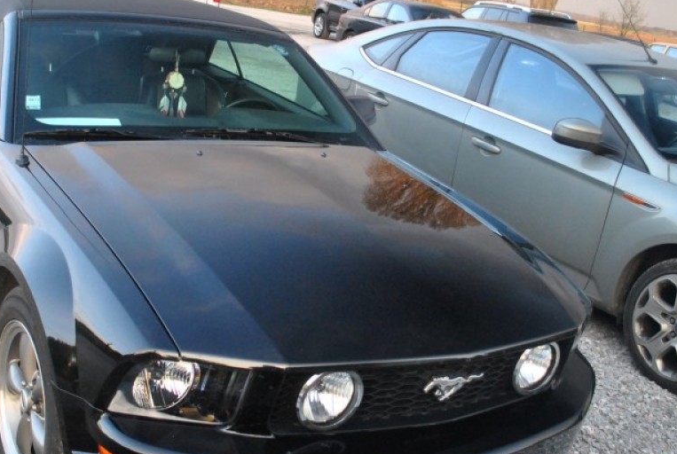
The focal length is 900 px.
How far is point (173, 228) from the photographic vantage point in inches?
102

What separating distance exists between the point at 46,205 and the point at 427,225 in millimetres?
1245

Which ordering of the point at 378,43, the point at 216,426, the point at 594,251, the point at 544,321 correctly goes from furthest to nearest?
the point at 378,43 > the point at 594,251 > the point at 544,321 > the point at 216,426

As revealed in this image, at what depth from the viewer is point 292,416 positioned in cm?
223

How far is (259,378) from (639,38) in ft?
13.9

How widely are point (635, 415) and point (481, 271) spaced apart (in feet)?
5.34

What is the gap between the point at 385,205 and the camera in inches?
124

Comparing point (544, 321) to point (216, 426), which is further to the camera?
point (544, 321)

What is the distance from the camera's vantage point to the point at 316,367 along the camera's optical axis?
2.19 m

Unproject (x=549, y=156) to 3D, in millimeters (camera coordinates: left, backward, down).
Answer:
(-1146, -4938, -383)

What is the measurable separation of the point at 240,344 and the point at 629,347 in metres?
2.87

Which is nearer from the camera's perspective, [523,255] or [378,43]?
[523,255]

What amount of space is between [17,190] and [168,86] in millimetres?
926

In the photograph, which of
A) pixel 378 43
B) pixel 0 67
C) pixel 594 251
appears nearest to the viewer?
pixel 0 67

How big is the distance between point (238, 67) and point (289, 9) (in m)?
35.5

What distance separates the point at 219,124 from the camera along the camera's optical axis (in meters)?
3.59

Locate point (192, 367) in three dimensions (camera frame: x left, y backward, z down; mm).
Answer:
(356, -2168, 342)

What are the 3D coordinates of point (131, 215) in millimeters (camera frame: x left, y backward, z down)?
(613, -2642, -35)

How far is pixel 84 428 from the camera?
7.33 feet

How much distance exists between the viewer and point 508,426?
2568 mm

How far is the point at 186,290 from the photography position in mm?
2316

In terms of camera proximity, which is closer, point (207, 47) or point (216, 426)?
point (216, 426)

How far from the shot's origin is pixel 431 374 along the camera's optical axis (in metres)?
2.39
